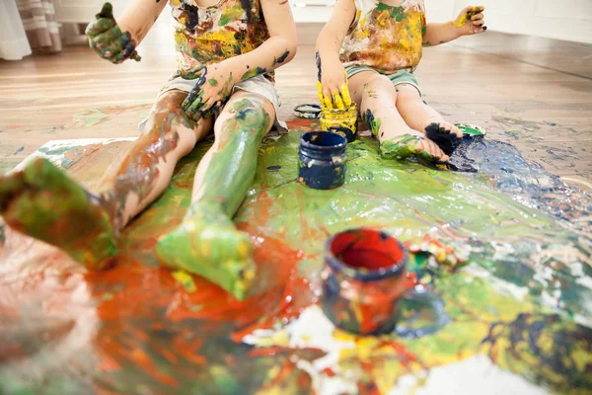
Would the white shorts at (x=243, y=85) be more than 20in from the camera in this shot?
Yep.
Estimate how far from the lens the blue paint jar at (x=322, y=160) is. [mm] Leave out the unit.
781
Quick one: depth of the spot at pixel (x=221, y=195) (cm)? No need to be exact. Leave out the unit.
69
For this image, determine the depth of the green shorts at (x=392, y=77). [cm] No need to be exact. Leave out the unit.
103
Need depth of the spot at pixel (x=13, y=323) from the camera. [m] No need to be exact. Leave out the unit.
0.57
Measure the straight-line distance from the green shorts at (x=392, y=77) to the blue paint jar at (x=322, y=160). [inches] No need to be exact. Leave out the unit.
13
